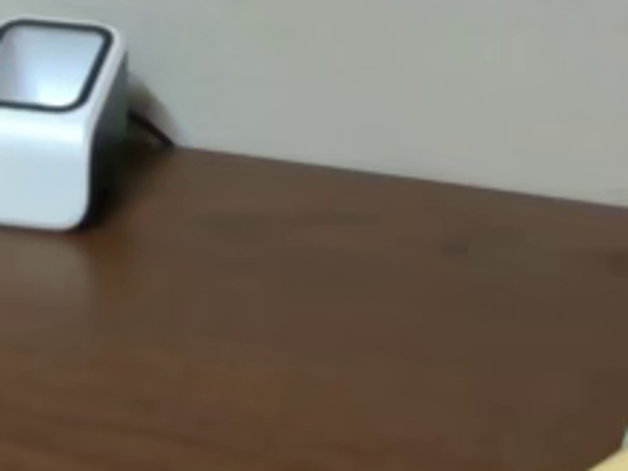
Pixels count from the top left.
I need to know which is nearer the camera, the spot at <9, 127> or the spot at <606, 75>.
the spot at <9, 127>
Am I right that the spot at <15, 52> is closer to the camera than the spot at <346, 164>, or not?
yes
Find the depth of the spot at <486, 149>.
0.606 metres
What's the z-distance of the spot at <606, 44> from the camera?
0.569 metres
